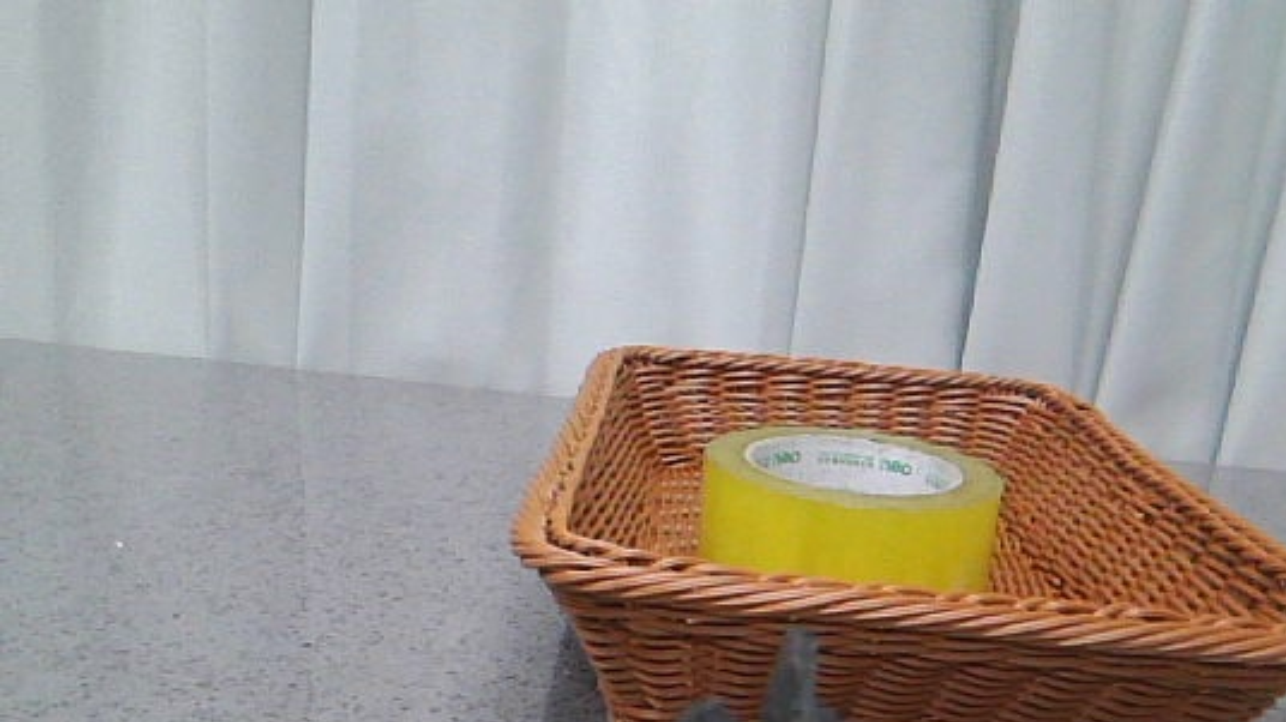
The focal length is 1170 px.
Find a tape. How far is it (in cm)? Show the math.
Pixel: (850, 504)
Endpoints: (703, 488), (994, 521)
Size in pixels = √((994 − 703)² + (521 − 488)²) = 293 px
True size ≈ 10.3 cm
Distance = focal length × true size / size in pixels = 1170 × 10.3 / 293 = 41.1 cm
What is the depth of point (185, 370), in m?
0.737
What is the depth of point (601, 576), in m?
0.292
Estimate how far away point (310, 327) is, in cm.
76.3
